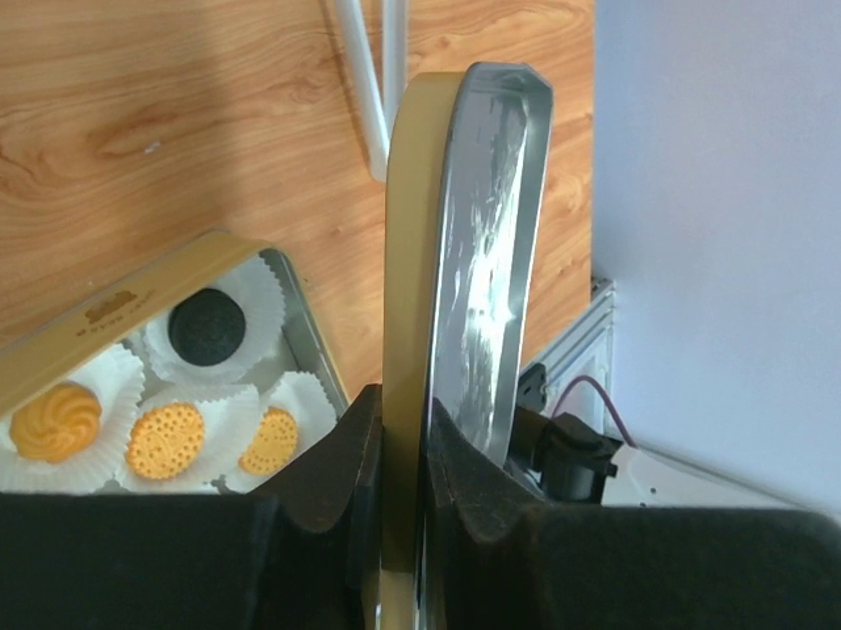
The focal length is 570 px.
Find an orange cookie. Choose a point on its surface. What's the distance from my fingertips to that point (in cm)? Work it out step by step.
Where the fingertips would meet: pixel (400, 391), depth ~ 14.9 cm
Orange cookie: pixel (166, 436), depth ~ 33.4 cm
Ahead = object depth - fingertip depth = 33.4 - 14.9 = 18.5 cm
Right of the fingertips ~ -13.9 cm
Down from the fingertips ~ 5.0 cm
Total distance = sqrt(ahead**2 + right**2 + down**2) = sqrt(18.5**2 + (-13.9)**2 + 5.0**2) = 23.7 cm
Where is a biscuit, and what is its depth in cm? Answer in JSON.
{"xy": [54, 425], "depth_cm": 28.5}
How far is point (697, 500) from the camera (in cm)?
52.8
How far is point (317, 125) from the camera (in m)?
0.382
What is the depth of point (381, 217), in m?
0.449
